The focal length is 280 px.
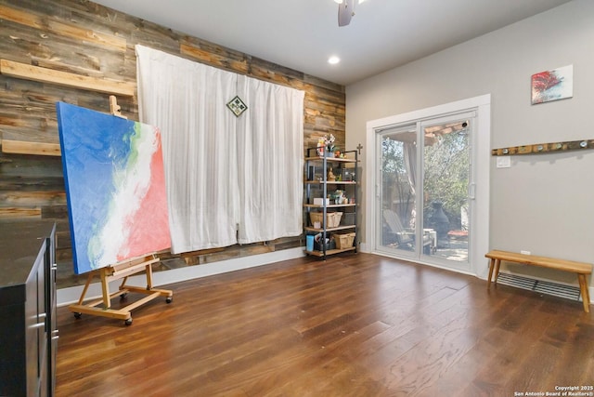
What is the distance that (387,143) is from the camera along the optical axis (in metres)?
4.43

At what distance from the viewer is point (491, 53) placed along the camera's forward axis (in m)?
3.22

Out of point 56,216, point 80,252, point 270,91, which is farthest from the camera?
point 270,91

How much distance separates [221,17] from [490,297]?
156 inches

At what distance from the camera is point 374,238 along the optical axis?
4602mm

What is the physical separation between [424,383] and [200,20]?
12.2 feet

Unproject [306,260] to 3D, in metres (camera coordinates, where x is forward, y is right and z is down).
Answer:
(4.17, 0.15, 0.94)

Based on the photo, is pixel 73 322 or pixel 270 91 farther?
pixel 270 91

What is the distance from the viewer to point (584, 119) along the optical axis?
2.63 metres

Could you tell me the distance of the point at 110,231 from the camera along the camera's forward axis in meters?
2.23

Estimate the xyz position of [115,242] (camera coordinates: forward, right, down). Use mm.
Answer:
(2260, -1481, 356)

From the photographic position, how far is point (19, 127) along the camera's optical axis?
2367mm

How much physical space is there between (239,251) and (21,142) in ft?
7.81

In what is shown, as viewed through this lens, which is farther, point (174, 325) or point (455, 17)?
point (455, 17)

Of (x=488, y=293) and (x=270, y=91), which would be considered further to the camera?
(x=270, y=91)

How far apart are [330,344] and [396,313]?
2.53ft

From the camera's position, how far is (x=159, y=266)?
121 inches

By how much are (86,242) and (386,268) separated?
3.29m

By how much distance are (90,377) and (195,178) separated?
208cm

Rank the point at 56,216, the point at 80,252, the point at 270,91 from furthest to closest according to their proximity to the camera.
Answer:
1. the point at 270,91
2. the point at 56,216
3. the point at 80,252

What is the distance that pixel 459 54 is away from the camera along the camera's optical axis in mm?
3494

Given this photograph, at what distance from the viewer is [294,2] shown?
267 cm

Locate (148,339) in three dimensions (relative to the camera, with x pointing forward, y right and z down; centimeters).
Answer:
(198, -106, 101)
